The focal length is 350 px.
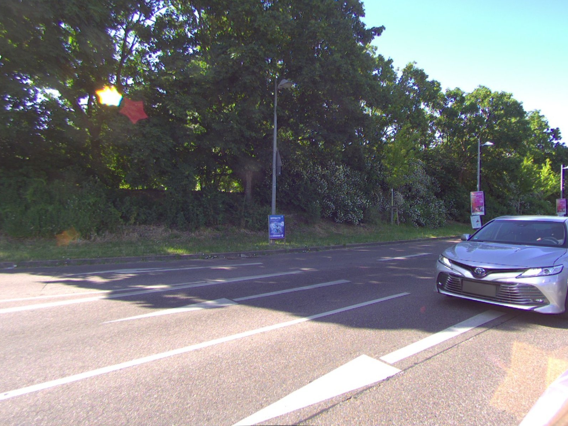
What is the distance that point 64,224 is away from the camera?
11.7 m

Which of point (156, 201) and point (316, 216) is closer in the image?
point (156, 201)

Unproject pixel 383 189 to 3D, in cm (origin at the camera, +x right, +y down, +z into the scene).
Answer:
(709, -163, 2512)

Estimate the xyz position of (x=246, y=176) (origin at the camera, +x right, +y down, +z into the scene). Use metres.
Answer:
(-1.75, -1.63, 16.56)

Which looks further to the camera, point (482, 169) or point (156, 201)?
point (482, 169)

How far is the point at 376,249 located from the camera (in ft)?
45.3

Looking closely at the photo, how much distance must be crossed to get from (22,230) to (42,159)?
480 centimetres

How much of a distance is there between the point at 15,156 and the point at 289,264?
12.8 meters

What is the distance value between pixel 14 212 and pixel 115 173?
6042mm

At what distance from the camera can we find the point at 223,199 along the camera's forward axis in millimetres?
15428

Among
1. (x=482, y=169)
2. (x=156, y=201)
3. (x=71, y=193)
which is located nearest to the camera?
(x=71, y=193)

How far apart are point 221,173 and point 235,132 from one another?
717 centimetres

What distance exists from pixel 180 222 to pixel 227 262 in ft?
15.9

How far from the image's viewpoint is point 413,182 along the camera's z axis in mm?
26569

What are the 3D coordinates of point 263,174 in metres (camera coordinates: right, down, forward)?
(-1.18, -2.07, 19.80)

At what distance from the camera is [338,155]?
23.2 metres

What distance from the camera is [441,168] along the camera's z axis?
34.5m

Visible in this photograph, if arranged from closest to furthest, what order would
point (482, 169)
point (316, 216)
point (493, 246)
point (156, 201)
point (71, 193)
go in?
point (493, 246)
point (71, 193)
point (156, 201)
point (316, 216)
point (482, 169)

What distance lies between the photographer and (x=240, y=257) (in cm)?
1154

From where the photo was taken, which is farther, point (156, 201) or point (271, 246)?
point (156, 201)

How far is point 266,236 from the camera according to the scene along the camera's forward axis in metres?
15.2

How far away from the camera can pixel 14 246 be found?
10.5 metres

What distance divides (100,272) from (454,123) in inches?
1078
